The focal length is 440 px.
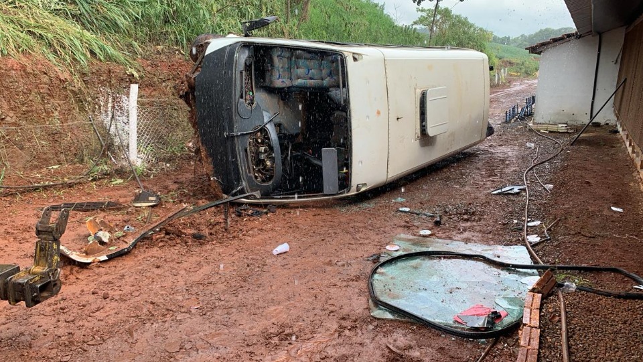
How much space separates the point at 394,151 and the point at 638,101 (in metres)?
4.61

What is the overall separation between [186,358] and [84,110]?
5.87 meters

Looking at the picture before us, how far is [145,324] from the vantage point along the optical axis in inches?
134

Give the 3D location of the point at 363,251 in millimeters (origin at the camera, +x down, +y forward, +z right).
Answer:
(745, 4672, 441)

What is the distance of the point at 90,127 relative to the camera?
24.0 ft

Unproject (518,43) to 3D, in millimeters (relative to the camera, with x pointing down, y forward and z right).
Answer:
(-19505, 63125, 27994)

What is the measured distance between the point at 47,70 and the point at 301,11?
339 inches

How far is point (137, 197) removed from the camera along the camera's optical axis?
19.8 feet

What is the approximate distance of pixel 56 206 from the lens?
5.54 metres

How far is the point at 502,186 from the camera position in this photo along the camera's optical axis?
7.11 m

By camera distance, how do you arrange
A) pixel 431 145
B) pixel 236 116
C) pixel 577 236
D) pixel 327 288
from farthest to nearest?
pixel 431 145, pixel 236 116, pixel 577 236, pixel 327 288

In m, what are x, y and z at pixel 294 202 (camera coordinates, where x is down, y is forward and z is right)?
(0.30, 6.04, -0.37)

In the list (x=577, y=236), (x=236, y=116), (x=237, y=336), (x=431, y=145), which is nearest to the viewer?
(x=237, y=336)

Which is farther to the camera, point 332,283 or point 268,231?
point 268,231

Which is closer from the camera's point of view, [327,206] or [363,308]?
[363,308]

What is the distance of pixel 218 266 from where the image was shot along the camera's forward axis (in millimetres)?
4387

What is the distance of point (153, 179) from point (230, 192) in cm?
214

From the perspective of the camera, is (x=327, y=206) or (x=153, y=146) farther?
(x=153, y=146)

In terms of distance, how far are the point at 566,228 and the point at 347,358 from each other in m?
3.26

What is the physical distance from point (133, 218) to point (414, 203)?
12.3 feet

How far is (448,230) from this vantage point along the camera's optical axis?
528 centimetres

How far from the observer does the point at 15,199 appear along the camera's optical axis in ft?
19.4

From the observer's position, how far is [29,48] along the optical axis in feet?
23.1
